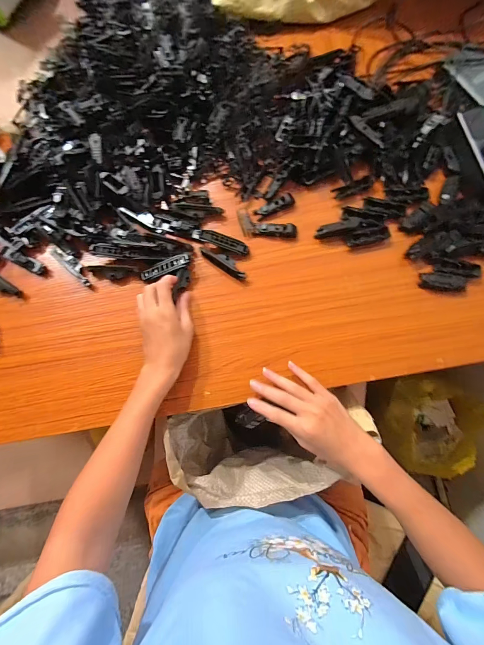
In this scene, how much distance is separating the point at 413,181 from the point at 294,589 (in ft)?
1.782

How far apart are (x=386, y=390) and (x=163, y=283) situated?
2.305 ft

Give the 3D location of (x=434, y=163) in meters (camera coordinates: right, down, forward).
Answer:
(0.301, -0.249, 0.470)

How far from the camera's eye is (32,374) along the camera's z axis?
0.426m

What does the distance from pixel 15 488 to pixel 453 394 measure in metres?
1.394

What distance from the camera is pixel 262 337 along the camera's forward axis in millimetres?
428

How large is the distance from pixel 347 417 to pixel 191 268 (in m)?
0.296

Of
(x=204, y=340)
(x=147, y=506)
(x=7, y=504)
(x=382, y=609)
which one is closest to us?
(x=382, y=609)

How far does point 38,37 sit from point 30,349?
585 mm

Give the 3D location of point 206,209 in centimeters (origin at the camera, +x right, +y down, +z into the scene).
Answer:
(-5.4, -17.4, 46.2)

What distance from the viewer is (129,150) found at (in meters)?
0.456

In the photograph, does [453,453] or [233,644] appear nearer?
[233,644]

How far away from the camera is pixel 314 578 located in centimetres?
25.3

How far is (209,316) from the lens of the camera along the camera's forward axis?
0.435 metres

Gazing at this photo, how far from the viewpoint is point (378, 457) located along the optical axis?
0.345 meters

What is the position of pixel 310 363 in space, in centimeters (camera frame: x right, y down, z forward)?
(9.6, 5.7, 41.9)

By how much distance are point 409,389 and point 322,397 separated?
56.1cm

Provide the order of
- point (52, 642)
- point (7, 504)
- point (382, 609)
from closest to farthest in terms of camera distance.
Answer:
point (52, 642) → point (382, 609) → point (7, 504)

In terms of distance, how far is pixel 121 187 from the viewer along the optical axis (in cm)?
44.8

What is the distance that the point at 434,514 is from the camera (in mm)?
321

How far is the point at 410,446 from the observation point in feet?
2.490

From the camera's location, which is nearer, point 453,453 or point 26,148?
point 26,148

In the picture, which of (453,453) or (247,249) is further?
(453,453)
